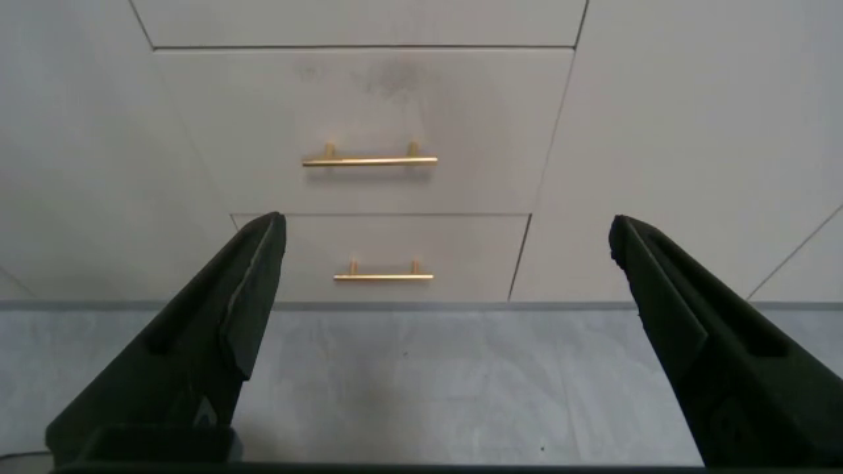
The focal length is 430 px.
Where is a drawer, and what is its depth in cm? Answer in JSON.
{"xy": [464, 100], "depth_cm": 43.0}
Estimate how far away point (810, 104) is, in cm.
44.5
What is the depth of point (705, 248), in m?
0.621
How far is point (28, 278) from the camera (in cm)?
67.0
